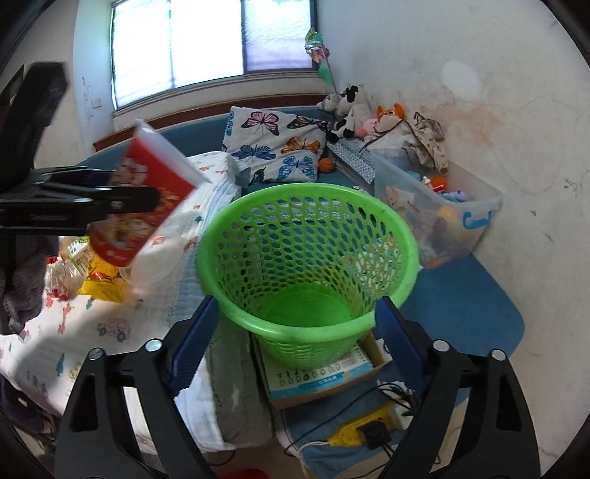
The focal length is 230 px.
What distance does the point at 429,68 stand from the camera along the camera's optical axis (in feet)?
2.029

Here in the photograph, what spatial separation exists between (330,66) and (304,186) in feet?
5.372

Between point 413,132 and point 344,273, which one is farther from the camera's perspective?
point 413,132

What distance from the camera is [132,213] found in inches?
5.50

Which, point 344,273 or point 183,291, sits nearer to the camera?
point 183,291

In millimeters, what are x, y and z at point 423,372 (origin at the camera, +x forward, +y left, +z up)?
(61, -45, -48)

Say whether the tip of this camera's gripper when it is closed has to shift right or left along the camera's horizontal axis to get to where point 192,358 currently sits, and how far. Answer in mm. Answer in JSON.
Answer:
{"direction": "left", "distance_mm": 44}

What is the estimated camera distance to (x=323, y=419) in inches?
12.79

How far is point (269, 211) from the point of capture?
1.214 feet

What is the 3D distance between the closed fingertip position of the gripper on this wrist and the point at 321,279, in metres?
0.353

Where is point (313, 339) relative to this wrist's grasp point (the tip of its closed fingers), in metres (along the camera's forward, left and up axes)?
(0.044, -0.012, -0.047)

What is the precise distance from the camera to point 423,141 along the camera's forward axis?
2.299 feet

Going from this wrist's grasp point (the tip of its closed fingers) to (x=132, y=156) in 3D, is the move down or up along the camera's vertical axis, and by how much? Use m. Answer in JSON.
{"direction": "up", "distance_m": 0.096}

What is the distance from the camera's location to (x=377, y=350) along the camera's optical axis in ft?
1.138

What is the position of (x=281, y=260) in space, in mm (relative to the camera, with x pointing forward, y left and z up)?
(438, 30, -43)

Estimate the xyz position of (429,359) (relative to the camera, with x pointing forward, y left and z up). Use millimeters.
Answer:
(65, -50, -45)

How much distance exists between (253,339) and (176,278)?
23.2 centimetres

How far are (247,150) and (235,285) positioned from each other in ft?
3.335

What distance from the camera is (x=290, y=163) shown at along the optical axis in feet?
3.737

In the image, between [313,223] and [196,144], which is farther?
[196,144]

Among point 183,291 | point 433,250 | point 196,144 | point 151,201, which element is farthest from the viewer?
point 196,144

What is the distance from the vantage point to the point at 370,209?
13.17 inches

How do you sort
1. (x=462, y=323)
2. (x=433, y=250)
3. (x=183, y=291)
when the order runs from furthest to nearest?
(x=433, y=250)
(x=462, y=323)
(x=183, y=291)

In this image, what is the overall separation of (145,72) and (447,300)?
2.656 meters

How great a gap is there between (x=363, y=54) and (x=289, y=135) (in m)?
0.727

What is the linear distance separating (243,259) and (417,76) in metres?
1.024

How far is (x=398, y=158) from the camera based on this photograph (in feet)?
2.518
